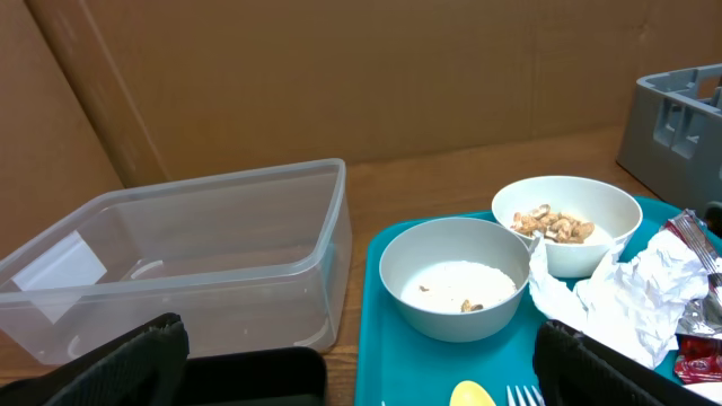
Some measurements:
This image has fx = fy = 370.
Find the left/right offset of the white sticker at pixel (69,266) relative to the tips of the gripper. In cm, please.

31.6 centimetres left.

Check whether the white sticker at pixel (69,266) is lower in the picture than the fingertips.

Nope.

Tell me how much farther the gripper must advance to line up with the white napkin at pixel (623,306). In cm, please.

Around 11.8 centimetres.

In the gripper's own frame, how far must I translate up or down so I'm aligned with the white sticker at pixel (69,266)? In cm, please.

16.1 centimetres down.

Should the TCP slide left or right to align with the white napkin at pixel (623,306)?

Right.

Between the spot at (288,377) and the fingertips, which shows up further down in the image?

The spot at (288,377).

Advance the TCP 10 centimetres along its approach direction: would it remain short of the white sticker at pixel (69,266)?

Yep.

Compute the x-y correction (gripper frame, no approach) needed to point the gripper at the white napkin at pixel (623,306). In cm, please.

17.5 centimetres right and 9.6 centimetres down.

